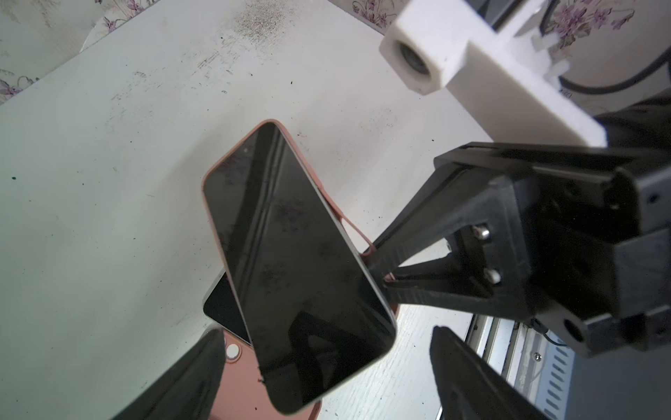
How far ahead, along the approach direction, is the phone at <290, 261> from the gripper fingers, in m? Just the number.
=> 0.038
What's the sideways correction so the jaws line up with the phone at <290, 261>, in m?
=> left: 0.020
